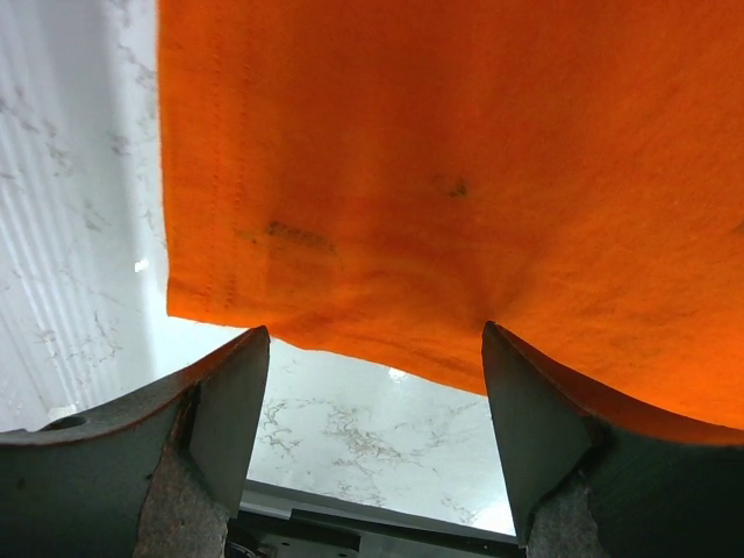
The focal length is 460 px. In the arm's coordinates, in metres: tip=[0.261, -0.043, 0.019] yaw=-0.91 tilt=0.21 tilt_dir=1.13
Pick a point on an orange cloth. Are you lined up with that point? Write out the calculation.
Orange cloth: pixel (396, 174)
Spot straight below the gripper: (375, 321)
Error right in the picture ~ 0.006 m
Error up in the picture ~ 0.055 m
Picture right, in the arm's axes = (cos(yaw), sin(yaw)) = (cos(-0.91), sin(-0.91)) = (0.614, -0.790)
Picture up, in the arm's axes = (-sin(yaw), cos(yaw)) = (0.790, 0.614)
Move = error right * picture right + error up * picture up = 0.006 * (0.614, -0.790) + 0.055 * (0.790, 0.614) = (0.047, 0.029) m
New position = tip + move = (0.261, -0.043) + (0.047, 0.029) = (0.308, -0.014) m
Distance to move = sqrt(0.047**2 + 0.029**2) = 0.055 m
Lined up (within 0.02 m)? 0.055 >= 0.02, so no
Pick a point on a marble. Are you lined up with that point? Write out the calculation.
Marble: pixel (365, 433)
Spot straight below the gripper: (375, 321)
Error right in the picture ~ -0.006 m
Error up in the picture ~ -0.085 m
Picture right, in the arm's axes = (cos(yaw), sin(yaw)) = (cos(-0.91), sin(-0.91)) = (0.614, -0.790)
Picture up, in the arm's axes = (-sin(yaw), cos(yaw)) = (0.790, 0.614)
Move = error right * picture right + error up * picture up = -0.006 * (0.614, -0.790) + (-0.085) * (0.790, 0.614) = (-0.071, -0.047) m
New position = tip + move = (0.261, -0.043) + (-0.071, -0.047) = (0.190, -0.090) m
Distance to move = sqrt((-0.071)**2 + (-0.047)**2) = 0.085 m
Lined up (within 0.02 m)? 0.085 >= 0.02, so no
